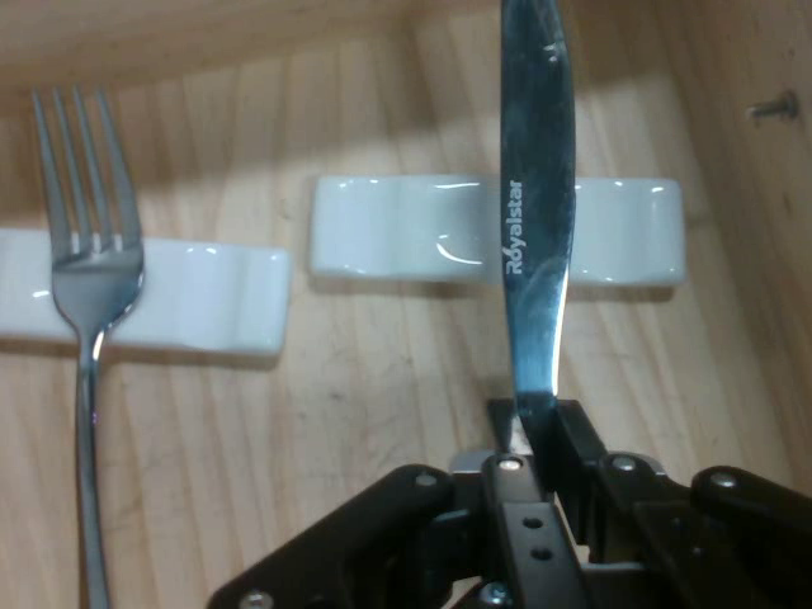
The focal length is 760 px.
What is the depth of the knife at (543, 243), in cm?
17.4
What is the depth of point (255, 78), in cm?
26.8
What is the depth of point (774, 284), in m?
0.243
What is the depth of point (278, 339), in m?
0.248
